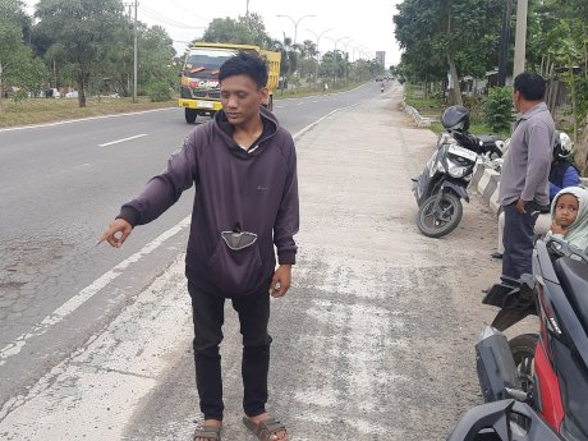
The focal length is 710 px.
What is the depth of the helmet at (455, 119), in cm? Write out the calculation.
Edge pixels: (440, 118), (469, 118)
Actual size ≈ 30.5 cm
Apparent size = 469 - 440 = 29 px
Depth = focal length × actual size / apparent size = 710 × 30.5 / 29 = 746.7 cm
